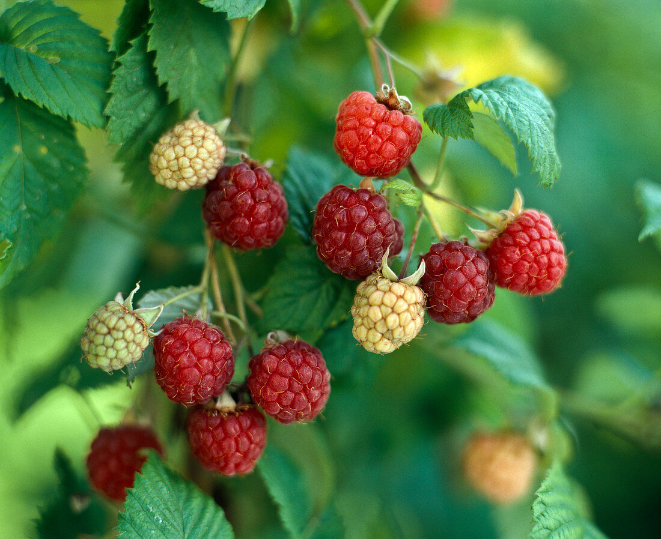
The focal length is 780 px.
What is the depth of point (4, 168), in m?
0.18
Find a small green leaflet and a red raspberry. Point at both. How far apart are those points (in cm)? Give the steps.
Small green leaflet: pixel (511, 113), depth ≈ 17.5 cm
Red raspberry: pixel (355, 231), depth ≈ 17.2 cm
Difference in the image plane ≈ 4.4 cm
Depth difference = 17.5 − 17.2 = 0.3 cm
Total distance = √(difference in the image plane² + depth difference²) = √(4.4² + 0.3²) = 4.4 cm
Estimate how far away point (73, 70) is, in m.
0.18
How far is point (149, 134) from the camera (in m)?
0.19
